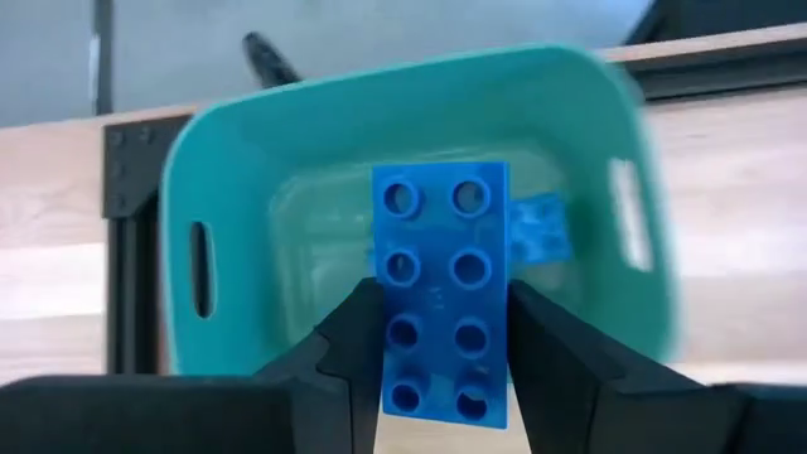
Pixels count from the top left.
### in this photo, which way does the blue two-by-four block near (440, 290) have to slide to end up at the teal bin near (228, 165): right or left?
left

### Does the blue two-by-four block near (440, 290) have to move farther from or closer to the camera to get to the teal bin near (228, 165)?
farther

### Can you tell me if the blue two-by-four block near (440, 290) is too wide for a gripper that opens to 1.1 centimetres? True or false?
true

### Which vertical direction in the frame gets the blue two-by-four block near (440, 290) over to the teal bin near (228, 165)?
up

